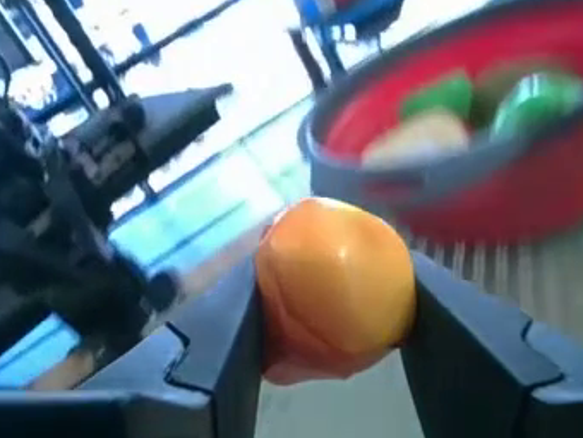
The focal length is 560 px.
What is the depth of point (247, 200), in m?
3.049
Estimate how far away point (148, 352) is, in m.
0.065
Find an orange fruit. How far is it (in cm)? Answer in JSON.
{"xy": [335, 263], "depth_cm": 8.8}
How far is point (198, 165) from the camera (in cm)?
385.5
